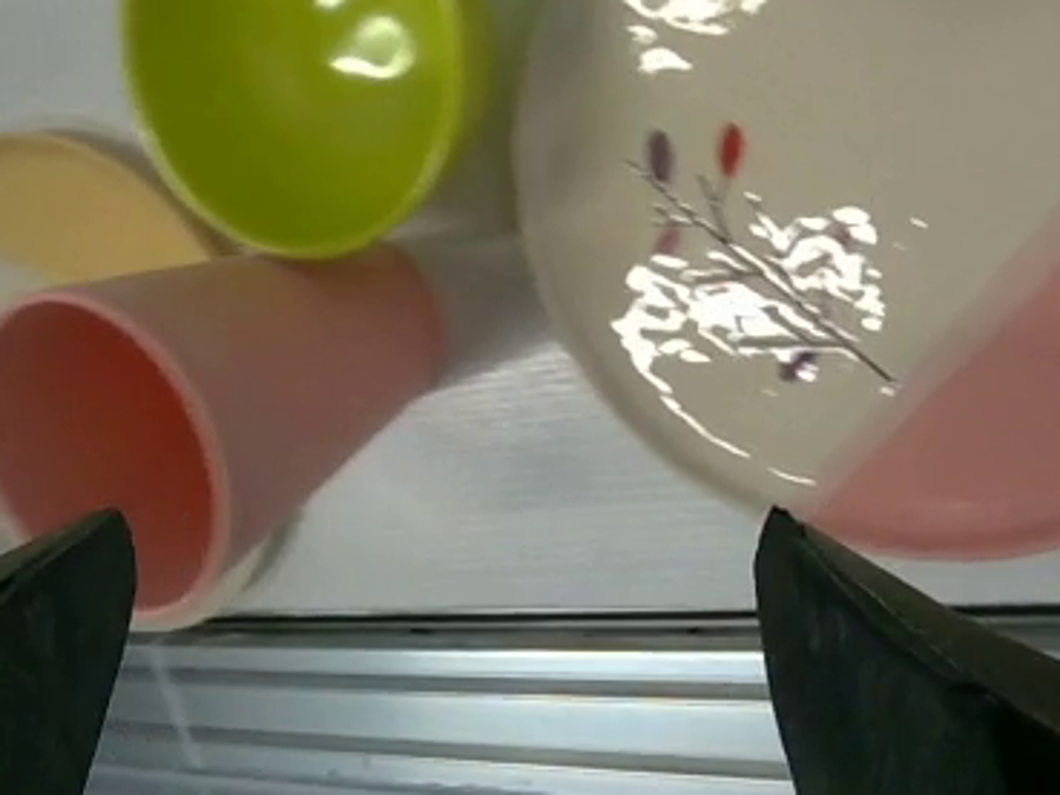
Is the pink cup less or more of a hazard to an arm working on the right side of the view than to one on the left?
Answer:
less
Suppose the pink cup gets flicked horizontally so it crosses the whole picture before leaving. Does it go left or right?
Answer:
right
